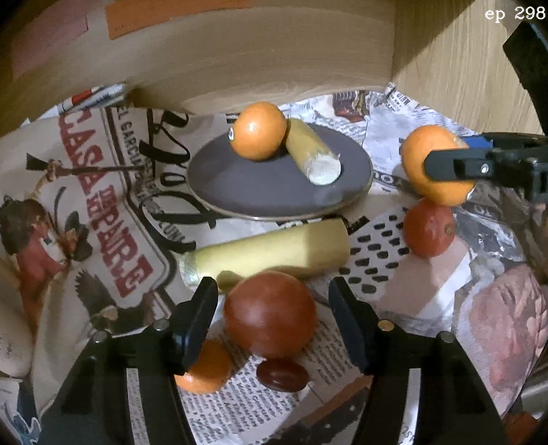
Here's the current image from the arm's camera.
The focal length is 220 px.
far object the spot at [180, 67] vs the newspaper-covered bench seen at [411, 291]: The spot at [180, 67].
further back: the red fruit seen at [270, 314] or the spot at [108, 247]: The spot at [108, 247].
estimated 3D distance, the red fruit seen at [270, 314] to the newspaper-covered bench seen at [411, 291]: 0.108 meters.
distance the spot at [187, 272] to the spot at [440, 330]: 0.175 meters.
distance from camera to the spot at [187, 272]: 0.129 meters.
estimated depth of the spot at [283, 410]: 0.088 meters.
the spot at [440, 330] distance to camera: 0.109 meters.
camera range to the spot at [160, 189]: 0.242 meters.
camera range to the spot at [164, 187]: 0.245 meters.
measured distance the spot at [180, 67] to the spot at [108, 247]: 0.257 meters.
